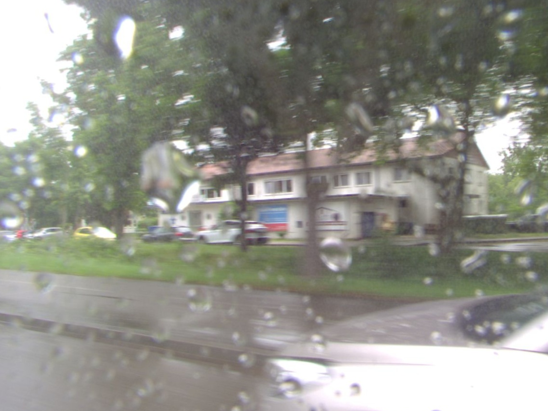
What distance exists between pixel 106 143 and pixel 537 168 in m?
38.3

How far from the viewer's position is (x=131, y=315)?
26.0 ft

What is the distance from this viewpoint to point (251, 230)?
25.8m

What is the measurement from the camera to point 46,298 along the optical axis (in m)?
10.1

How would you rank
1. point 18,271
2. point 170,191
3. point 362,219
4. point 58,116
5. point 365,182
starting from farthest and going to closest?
point 170,191
point 365,182
point 362,219
point 58,116
point 18,271

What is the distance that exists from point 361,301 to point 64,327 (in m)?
4.90

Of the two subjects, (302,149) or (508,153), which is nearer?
(302,149)

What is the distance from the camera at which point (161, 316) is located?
7.65m

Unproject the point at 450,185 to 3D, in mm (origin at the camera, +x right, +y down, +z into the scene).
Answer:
(5977, -673, 15576)

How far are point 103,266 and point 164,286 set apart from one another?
194 inches

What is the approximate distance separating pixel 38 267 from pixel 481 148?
40004 millimetres

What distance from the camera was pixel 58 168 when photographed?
56.3 feet

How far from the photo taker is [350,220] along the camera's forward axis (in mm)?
33937

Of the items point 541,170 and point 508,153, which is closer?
point 508,153

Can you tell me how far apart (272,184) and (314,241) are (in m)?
42.5

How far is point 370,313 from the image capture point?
23.8 feet

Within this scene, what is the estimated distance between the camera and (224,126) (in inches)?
481

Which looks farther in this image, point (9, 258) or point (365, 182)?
point (365, 182)

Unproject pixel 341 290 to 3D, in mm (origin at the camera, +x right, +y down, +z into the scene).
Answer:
(1334, 1601, 9220)

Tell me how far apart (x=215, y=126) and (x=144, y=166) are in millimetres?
16783

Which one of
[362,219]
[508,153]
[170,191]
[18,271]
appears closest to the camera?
[18,271]

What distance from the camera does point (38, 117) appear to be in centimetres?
1759

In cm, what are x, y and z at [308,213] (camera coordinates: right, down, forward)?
(75, 17, 1015)
